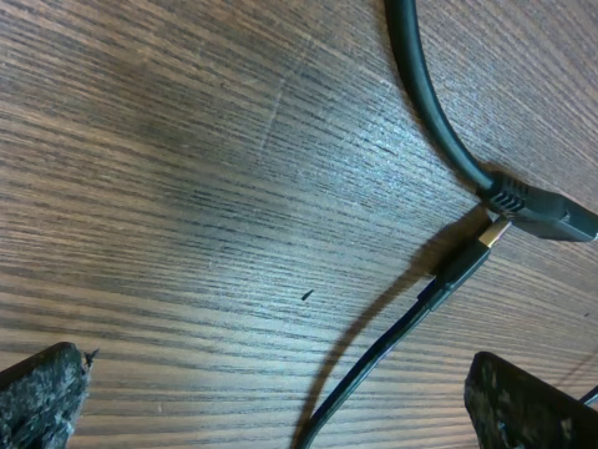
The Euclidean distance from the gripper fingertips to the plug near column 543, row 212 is 0.100 m.
